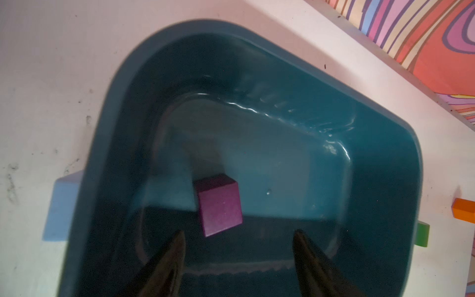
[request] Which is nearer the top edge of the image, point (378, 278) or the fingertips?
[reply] the fingertips
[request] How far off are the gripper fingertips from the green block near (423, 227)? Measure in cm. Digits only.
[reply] 31.8
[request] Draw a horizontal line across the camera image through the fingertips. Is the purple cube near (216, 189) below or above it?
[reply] above
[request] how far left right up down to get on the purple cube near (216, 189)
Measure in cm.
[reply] 1.4 left and 1.4 up
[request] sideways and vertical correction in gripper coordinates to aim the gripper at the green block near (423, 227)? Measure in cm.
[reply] 27.3 right and 12.3 down
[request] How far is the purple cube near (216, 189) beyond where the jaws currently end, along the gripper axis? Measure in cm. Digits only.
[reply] 2.4
